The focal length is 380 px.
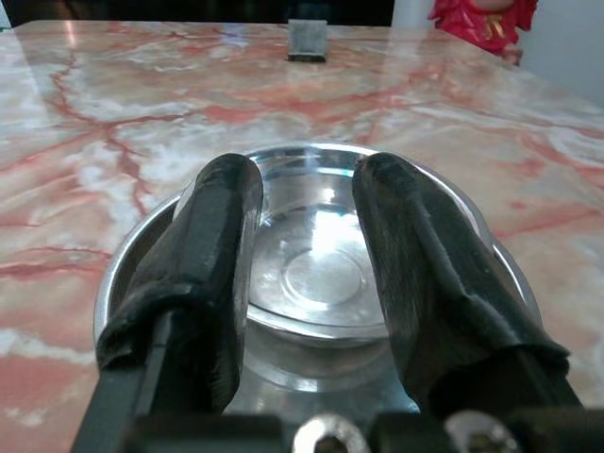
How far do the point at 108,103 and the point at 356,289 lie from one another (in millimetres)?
372

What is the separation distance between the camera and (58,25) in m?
0.767

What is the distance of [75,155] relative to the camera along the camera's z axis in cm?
33.4

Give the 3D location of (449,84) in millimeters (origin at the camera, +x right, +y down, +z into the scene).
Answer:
(212, -190, 536)

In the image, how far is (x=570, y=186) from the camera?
1.056 ft

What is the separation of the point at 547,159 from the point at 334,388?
326 mm

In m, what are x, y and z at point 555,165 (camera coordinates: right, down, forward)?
(0.238, -0.050, 0.352)

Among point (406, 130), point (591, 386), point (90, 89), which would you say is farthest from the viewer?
point (90, 89)

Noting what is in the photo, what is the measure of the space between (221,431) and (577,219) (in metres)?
0.322

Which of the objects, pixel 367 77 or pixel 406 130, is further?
pixel 367 77

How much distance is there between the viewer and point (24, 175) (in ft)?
0.999

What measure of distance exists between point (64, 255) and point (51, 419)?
106 millimetres

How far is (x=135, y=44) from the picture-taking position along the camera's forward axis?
2.133 ft

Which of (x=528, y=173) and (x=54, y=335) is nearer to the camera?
(x=54, y=335)

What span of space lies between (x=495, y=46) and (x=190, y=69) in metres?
1.007

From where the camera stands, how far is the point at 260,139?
14.45 inches

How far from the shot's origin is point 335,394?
159mm

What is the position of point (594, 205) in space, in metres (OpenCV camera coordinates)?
(0.233, -0.011, 0.300)

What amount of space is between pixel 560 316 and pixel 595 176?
198 mm

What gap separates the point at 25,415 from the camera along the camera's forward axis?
0.158 m

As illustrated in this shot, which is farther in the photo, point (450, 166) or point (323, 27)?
point (323, 27)

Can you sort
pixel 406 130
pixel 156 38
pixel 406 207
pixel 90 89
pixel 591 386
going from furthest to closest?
pixel 156 38 → pixel 90 89 → pixel 406 130 → pixel 591 386 → pixel 406 207

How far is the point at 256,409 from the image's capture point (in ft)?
0.505
